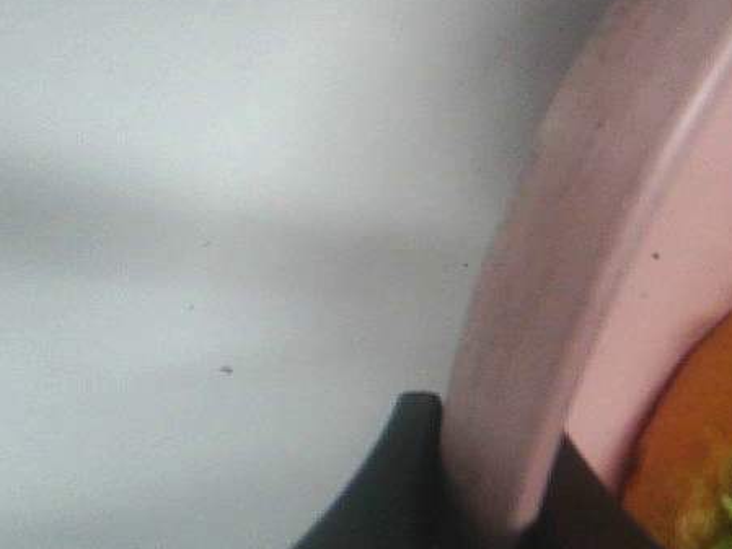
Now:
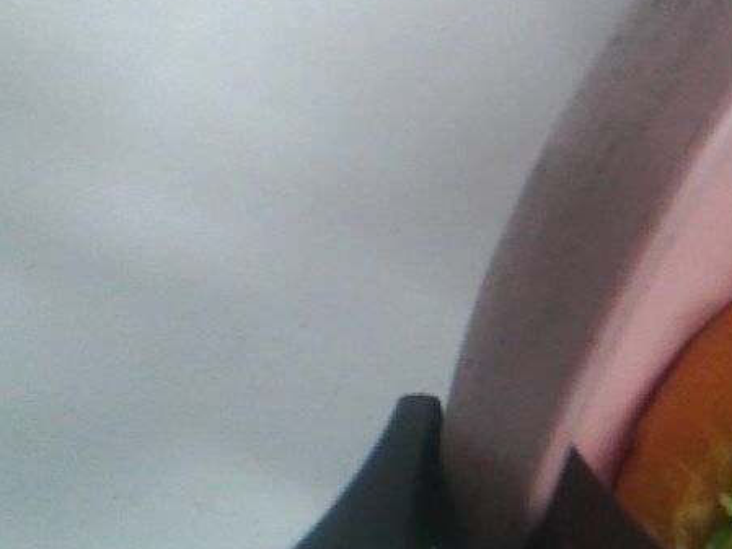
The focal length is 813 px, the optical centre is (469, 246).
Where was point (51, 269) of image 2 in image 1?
out of view
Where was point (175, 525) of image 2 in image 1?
out of view
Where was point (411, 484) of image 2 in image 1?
on the gripper
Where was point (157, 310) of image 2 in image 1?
out of view
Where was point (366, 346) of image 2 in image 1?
out of view
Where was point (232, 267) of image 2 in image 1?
out of view
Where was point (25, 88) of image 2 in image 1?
out of view
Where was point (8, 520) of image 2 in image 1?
out of view
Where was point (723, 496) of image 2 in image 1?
moved
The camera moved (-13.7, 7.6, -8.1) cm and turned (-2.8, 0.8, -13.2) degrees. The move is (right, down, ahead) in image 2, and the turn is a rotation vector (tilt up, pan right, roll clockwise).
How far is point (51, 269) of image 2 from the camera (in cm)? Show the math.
In image 1: out of view, so can't triangulate
Depth ~ 18.0 cm
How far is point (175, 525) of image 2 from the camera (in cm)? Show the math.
In image 1: out of view, so can't triangulate
Depth ~ 22.4 cm
